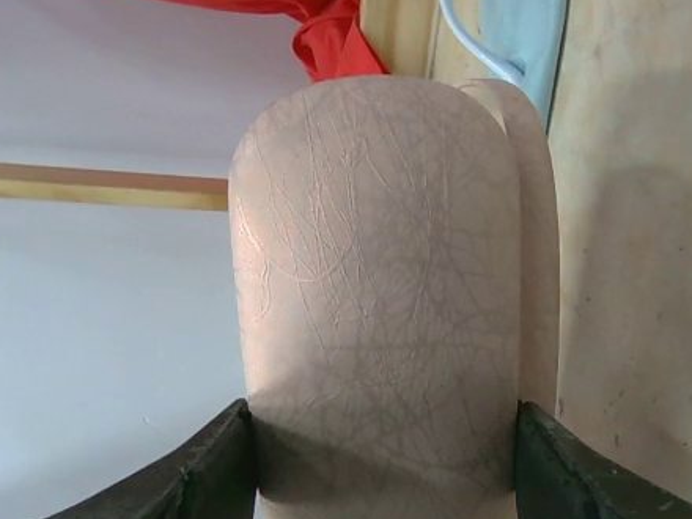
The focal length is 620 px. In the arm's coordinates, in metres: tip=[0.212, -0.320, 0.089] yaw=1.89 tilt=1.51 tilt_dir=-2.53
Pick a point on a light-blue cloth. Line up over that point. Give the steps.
Light-blue cloth: at (522, 10)
Going straight down, the gripper lands at: (672, 430)
Error right in the picture ~ -0.023 m
Error up in the picture ~ 0.182 m
Picture right, in the arm's axes = (cos(yaw), sin(yaw)) = (cos(1.89), sin(1.89)) = (-0.314, 0.949)
Picture up, in the arm's axes = (-sin(yaw), cos(yaw)) = (-0.949, -0.314)
Move = error right * picture right + error up * picture up = -0.023 * (-0.314, 0.949) + 0.182 * (-0.949, -0.314) = (-0.165, -0.079) m
Goal = tip + move = (0.212, -0.320) + (-0.165, -0.079) = (0.047, -0.399) m
Distance to move = sqrt((-0.165)**2 + (-0.079)**2) = 0.183 m
Lined up already (within 0.02 m)? 0.183 >= 0.02, so no
